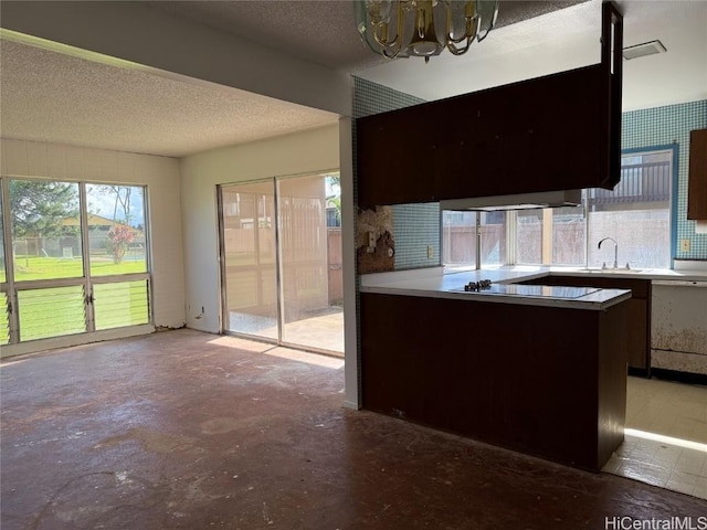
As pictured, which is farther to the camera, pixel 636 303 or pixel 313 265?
pixel 313 265

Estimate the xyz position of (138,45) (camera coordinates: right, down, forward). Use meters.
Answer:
(-1.06, -1.08, 2.28)

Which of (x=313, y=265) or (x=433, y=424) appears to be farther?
(x=313, y=265)

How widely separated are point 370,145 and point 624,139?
120 inches

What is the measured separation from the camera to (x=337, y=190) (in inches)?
202

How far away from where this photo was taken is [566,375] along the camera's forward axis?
2586 mm

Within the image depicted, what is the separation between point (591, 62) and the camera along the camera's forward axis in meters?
3.35

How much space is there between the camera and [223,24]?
255cm

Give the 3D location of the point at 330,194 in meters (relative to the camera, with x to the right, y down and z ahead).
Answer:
(-0.25, -0.78, 5.18)

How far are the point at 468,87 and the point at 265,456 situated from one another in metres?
3.24

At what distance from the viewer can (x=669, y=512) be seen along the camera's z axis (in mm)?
2154

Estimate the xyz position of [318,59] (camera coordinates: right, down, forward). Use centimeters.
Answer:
(-23, -137, 310)

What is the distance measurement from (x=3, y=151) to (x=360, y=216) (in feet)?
14.5

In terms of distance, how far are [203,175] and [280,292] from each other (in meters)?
2.10

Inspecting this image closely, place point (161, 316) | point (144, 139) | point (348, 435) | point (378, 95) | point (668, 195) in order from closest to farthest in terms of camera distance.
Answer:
point (348, 435), point (378, 95), point (668, 195), point (144, 139), point (161, 316)

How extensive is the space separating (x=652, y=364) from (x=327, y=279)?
327 cm

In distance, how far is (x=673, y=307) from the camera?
4.06m

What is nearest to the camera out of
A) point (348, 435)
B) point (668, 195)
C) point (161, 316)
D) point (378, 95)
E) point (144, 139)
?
point (348, 435)

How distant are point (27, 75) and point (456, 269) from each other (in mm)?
3955

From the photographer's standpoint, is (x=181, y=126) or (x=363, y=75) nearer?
(x=363, y=75)

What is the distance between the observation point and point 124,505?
7.66ft

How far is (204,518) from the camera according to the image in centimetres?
221

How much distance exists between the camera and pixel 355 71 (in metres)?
3.37
